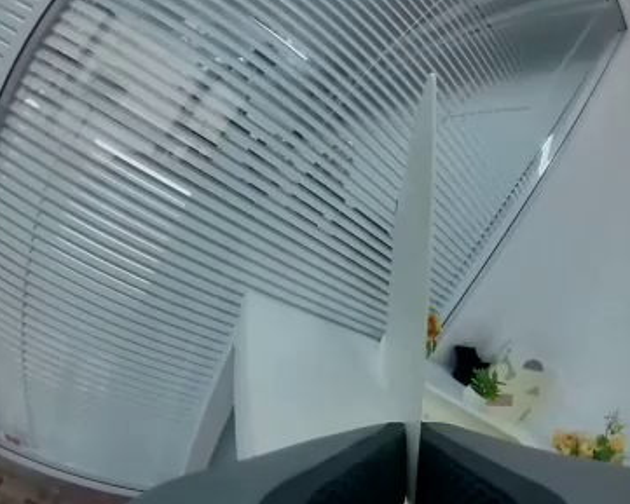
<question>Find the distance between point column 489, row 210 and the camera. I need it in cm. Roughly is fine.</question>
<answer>62 centimeters</answer>
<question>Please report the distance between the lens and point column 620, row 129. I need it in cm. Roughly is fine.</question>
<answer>50 centimeters</answer>
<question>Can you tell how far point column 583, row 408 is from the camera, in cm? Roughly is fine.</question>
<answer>37 centimeters</answer>
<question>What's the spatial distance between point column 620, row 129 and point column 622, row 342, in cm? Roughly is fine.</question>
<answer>78 centimeters</answer>
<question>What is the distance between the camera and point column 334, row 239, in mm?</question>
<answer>536 millimeters</answer>
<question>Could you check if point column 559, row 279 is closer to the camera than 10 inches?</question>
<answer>no</answer>
